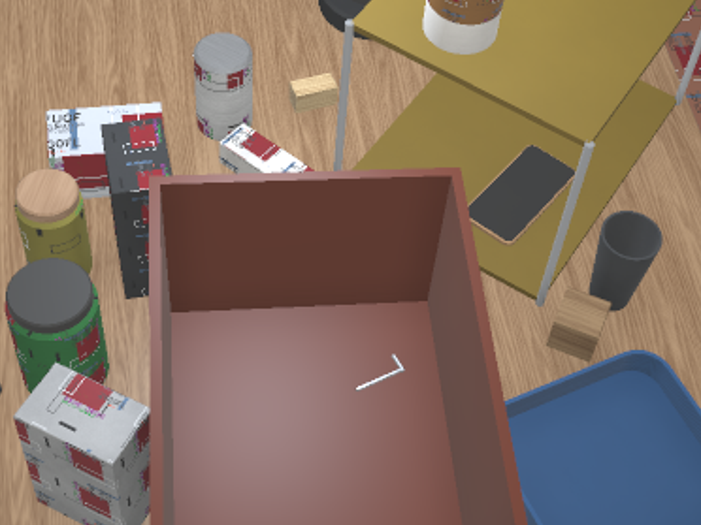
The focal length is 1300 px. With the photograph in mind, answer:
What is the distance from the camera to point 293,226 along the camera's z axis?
1307 mm

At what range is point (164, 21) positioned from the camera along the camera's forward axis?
167.5cm

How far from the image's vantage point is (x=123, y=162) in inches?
51.05

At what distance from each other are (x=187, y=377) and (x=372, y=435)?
202 mm

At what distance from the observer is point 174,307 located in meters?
1.402

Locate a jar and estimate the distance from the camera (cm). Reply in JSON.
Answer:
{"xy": [55, 320], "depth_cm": 122.5}

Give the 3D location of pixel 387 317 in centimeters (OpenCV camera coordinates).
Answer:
(4.0, 6.0, 142.3)

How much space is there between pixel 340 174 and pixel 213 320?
25.1 cm

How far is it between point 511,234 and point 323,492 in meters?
0.386

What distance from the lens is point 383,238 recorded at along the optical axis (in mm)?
1336

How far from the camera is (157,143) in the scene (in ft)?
4.311

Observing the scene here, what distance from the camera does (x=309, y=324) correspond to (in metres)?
1.411

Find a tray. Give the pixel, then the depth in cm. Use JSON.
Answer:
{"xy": [620, 471], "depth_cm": 132.8}

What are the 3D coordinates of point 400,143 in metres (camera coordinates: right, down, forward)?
(0.060, -0.143, 1.567)

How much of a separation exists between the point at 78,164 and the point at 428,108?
434mm

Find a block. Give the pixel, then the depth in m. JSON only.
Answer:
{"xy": [313, 93], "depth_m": 1.576}

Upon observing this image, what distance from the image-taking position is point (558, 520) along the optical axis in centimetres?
129.1
